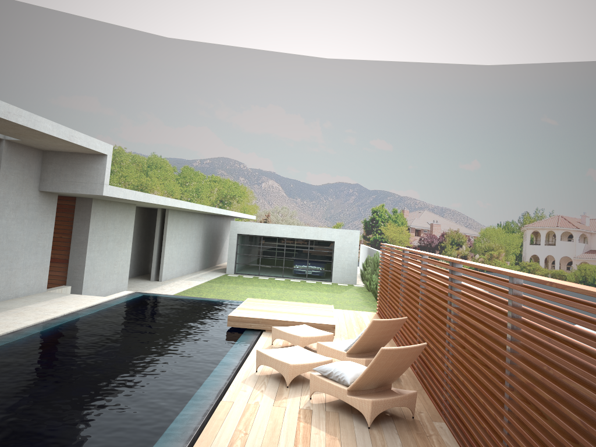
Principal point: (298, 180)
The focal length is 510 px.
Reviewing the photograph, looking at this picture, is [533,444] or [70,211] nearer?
[533,444]

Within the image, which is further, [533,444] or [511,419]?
[511,419]

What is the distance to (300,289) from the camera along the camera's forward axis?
876 inches

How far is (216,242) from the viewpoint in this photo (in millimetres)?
31244

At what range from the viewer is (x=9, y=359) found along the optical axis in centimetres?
661

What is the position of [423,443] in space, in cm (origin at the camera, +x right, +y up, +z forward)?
(120, -251, 490)

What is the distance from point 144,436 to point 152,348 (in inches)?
128

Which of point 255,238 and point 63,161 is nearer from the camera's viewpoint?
point 63,161

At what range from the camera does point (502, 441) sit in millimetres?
3919

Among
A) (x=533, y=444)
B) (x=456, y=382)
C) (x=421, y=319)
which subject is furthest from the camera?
(x=421, y=319)

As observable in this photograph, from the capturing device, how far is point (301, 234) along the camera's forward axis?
26868 mm

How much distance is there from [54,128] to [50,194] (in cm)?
342

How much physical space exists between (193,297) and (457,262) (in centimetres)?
905

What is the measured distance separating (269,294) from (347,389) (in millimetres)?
14587

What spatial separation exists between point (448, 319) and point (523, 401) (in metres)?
2.27

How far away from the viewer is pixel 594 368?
2.82 m

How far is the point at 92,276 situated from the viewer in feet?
48.0

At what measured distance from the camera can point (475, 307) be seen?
16.5 ft

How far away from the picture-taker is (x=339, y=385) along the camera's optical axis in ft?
18.4

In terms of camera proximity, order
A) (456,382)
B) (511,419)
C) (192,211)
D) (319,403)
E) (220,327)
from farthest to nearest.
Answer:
1. (192,211)
2. (220,327)
3. (319,403)
4. (456,382)
5. (511,419)

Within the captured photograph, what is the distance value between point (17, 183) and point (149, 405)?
7328mm

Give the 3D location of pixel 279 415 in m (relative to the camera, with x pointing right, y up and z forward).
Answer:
(-0.20, -2.45, 5.36)

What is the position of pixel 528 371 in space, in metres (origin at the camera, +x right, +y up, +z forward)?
(1.54, -1.28, 3.44)
